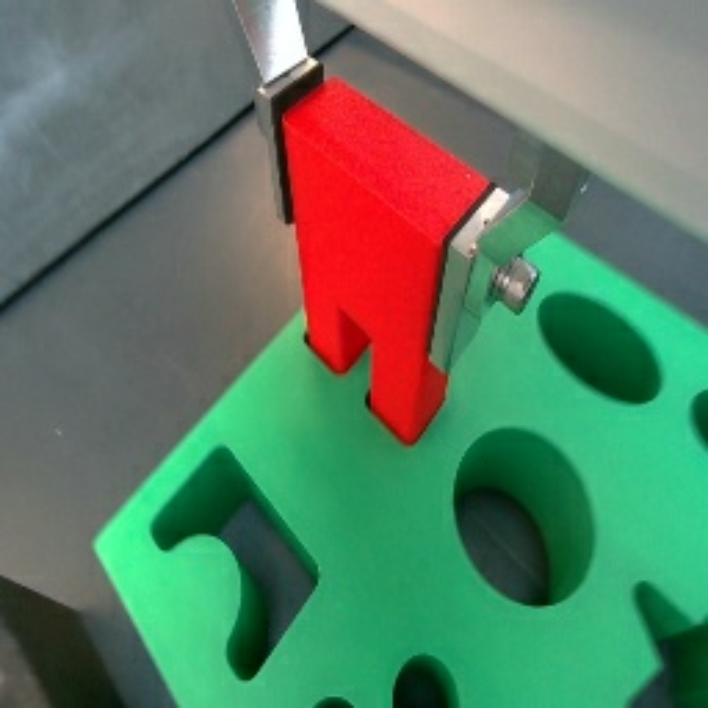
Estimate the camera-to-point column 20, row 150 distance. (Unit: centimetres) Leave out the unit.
28.8
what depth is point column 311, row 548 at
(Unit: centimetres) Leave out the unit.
16.1
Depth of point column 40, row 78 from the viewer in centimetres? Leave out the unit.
29.3
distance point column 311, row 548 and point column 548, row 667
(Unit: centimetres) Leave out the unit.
8.6
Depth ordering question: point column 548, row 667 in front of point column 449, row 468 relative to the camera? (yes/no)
yes
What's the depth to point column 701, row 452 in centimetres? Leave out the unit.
17.0
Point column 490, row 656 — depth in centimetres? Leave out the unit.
14.3
